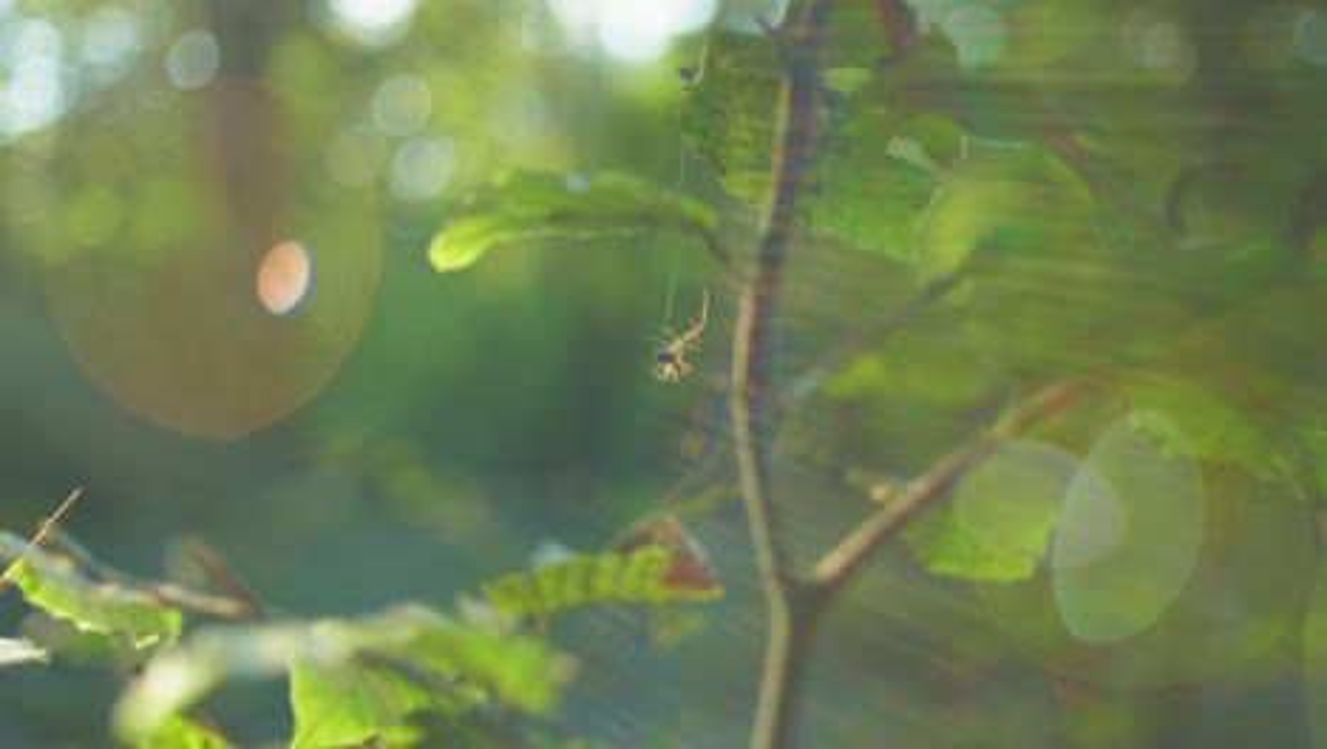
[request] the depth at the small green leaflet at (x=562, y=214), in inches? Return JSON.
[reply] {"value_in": 14.0}
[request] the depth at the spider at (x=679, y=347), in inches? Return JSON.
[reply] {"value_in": 15.0}
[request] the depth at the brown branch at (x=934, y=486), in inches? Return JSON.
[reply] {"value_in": 14.3}
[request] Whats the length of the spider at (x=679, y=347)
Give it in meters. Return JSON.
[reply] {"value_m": 0.018}
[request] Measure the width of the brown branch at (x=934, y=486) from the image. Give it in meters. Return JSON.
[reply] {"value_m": 0.004}
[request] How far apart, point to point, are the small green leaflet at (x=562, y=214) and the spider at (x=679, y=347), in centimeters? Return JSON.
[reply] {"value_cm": 3.8}
